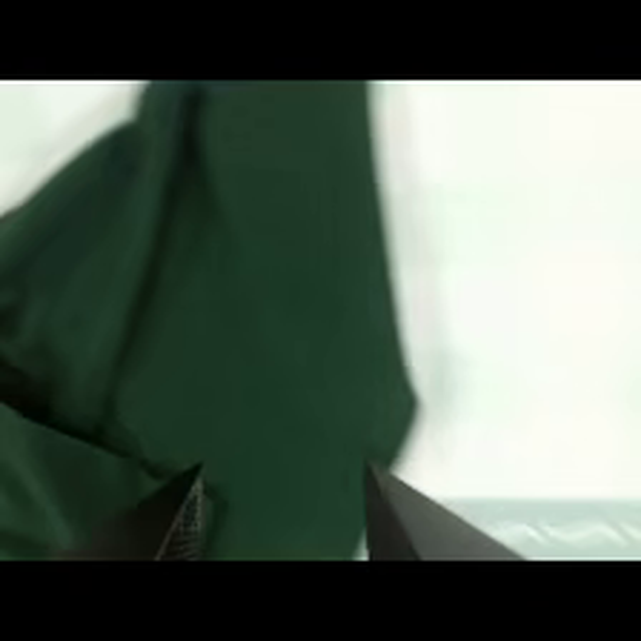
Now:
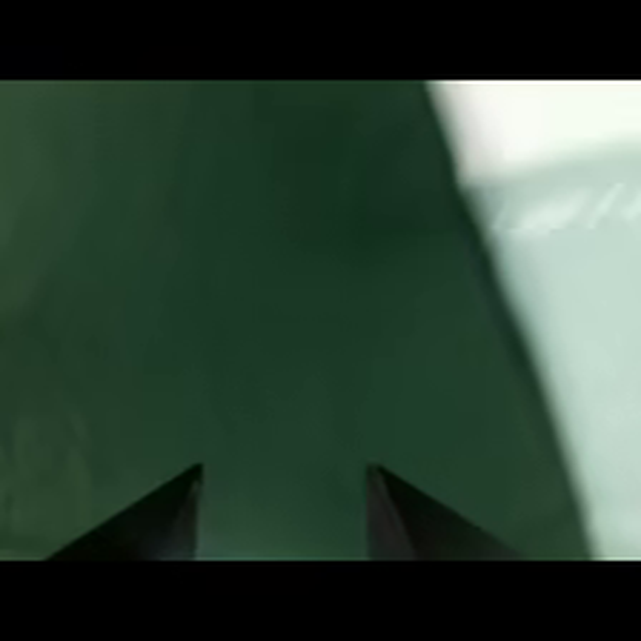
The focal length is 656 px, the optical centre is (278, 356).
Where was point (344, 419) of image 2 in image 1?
out of view
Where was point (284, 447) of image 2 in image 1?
out of view
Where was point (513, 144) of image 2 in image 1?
[436, 494]
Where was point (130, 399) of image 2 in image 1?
out of view
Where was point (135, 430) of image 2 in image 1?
out of view
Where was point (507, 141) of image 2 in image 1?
[433, 491]
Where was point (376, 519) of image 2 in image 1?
on the gripper
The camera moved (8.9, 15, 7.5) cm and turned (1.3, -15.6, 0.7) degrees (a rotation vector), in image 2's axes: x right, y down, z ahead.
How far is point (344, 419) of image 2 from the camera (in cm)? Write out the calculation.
Match in image 1: out of view, so can't triangulate
Depth by eye: about 26.5 cm
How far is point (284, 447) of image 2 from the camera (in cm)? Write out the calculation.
Match in image 1: out of view, so can't triangulate
Depth by eye: about 27.1 cm
